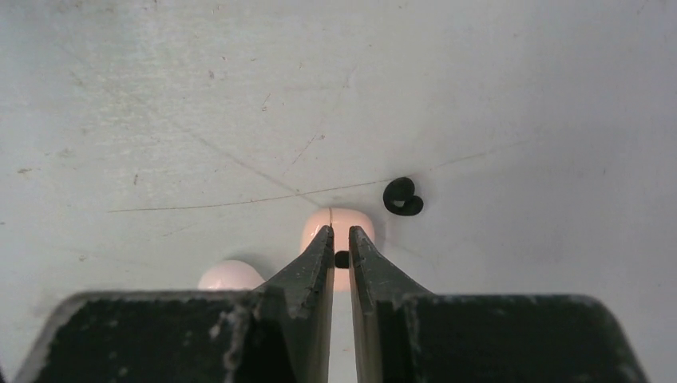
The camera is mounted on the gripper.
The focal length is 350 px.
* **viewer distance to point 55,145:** 188 millimetres
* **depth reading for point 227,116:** 195 millimetres
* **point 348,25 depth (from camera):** 188 millimetres
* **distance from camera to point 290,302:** 71 millimetres
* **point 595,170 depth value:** 235 millimetres
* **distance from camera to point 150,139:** 193 millimetres
